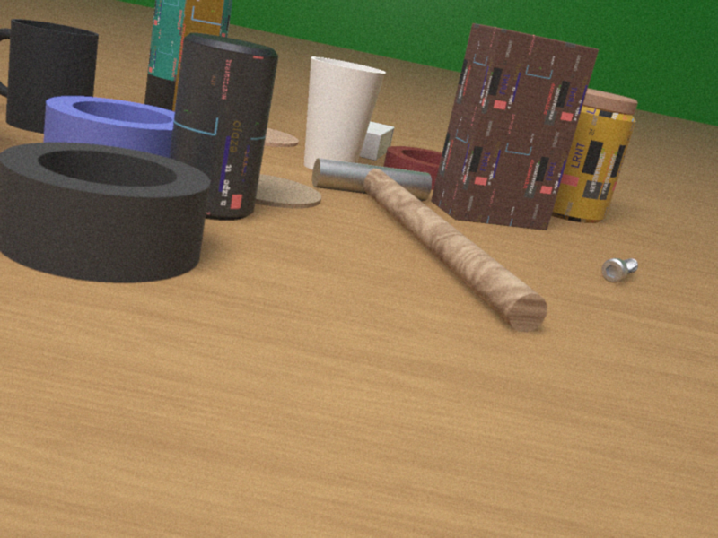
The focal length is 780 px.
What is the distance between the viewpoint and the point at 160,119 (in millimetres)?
644

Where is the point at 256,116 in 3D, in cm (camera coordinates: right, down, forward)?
(-7.1, -10.6, 53.6)

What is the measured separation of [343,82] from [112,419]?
51.5cm

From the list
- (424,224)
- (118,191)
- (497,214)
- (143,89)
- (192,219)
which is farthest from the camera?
(143,89)

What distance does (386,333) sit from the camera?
0.418 m

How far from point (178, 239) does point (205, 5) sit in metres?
0.458

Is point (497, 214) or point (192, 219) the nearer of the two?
point (192, 219)

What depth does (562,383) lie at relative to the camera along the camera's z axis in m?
0.401

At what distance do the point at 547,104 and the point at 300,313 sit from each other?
1.211 ft

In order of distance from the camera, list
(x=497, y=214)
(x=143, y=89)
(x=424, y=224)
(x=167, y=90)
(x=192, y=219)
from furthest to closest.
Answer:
1. (x=143, y=89)
2. (x=167, y=90)
3. (x=497, y=214)
4. (x=424, y=224)
5. (x=192, y=219)

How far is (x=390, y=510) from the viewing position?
0.882 ft

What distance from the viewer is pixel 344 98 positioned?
0.747m

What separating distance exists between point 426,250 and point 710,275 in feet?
0.924

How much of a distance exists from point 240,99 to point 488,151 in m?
0.251

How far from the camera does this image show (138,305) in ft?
1.277

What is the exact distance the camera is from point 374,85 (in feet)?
2.477

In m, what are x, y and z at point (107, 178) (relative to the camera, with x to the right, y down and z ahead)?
(-0.156, -0.056, 0.482)

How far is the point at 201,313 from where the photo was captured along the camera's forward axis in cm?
39.5

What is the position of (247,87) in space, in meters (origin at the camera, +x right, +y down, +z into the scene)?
(-0.075, -0.123, 0.523)

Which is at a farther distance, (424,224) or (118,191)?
(424,224)

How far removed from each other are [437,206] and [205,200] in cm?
33.5

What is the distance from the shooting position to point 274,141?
0.868m
